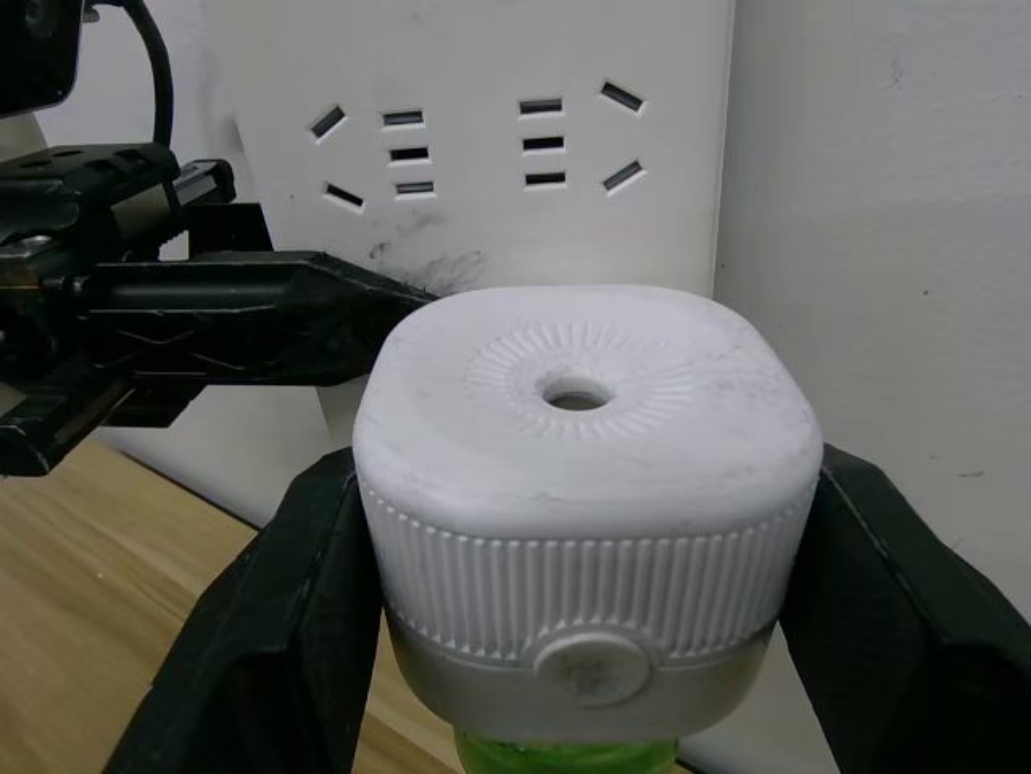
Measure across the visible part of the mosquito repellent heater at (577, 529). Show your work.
Actual span ≈ 4.9 cm
Opposite edges: (369, 529), (803, 529)
Apparent span = 803 − 369 = 434 px
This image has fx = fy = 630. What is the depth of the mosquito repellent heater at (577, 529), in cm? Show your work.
Distance = focal length × actual span ÷ apparent span = 630 × 4.9 ÷ 434 = 7.1 cm
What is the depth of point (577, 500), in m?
0.063
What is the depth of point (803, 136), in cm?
13.9
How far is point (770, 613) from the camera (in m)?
0.075
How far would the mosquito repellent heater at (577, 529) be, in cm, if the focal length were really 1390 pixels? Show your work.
Distance = focal length × actual span ÷ apparent span = 1390 × 4.9 ÷ 434 = 15.7 cm
